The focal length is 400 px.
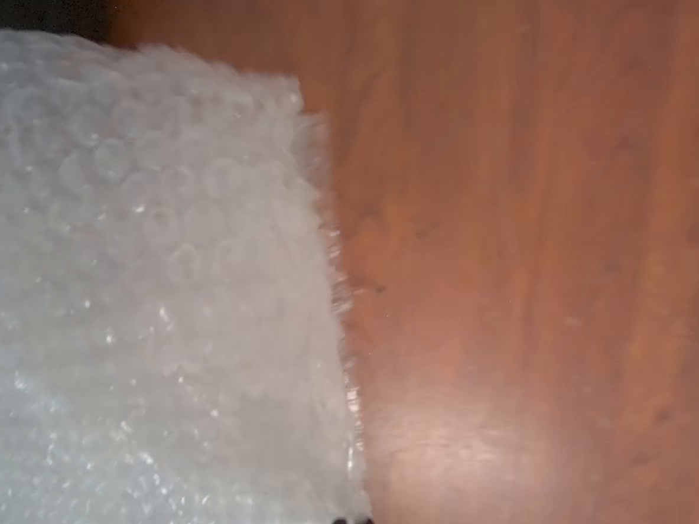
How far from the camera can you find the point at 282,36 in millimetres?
191

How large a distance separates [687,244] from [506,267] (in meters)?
0.101

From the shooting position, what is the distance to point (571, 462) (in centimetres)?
21.9

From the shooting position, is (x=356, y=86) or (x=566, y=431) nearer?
(x=356, y=86)

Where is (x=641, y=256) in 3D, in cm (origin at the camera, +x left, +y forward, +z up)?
(-15.6, 21.1, 0.2)

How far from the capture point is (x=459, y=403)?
0.693 ft

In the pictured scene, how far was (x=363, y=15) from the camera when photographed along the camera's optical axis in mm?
193

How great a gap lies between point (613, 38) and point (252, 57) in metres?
0.173

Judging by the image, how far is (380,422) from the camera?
8.22 inches

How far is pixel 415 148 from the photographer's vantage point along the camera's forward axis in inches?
7.82

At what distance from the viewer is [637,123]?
8.07 inches

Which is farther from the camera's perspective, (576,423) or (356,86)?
(576,423)

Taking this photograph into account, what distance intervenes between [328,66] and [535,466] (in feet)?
0.749

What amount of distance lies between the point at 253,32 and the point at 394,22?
0.065 metres

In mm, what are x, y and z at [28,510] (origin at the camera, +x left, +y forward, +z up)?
(144, 172, -105)

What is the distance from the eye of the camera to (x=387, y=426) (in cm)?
20.9

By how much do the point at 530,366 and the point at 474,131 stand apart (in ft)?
0.394

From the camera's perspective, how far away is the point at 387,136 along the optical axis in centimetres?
19.7

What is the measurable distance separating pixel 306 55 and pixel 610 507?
11.34 inches

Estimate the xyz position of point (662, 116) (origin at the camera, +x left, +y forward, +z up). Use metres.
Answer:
(-0.159, 0.206, 0.068)
